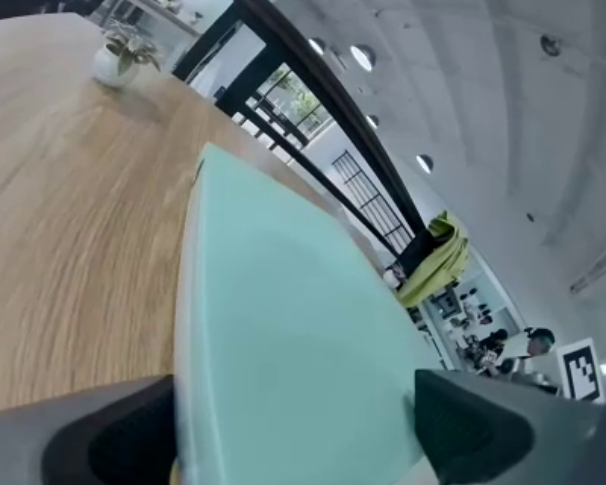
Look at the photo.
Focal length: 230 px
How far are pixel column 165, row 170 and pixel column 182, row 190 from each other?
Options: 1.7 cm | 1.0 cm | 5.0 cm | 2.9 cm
2.9 cm
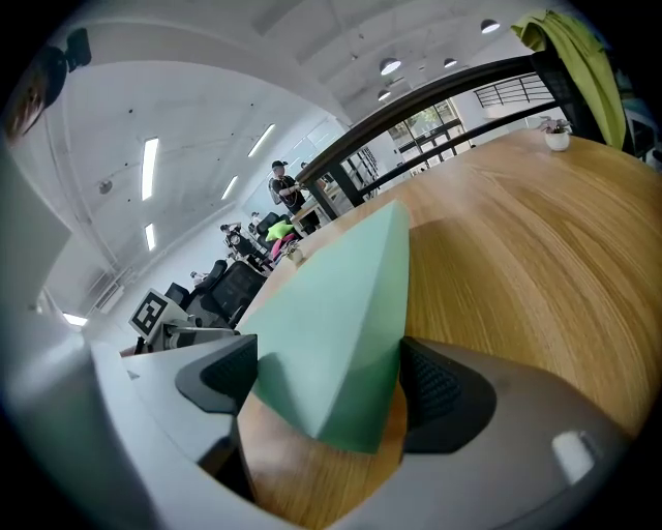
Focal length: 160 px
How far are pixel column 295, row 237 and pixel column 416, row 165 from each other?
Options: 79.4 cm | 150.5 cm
150.5 cm
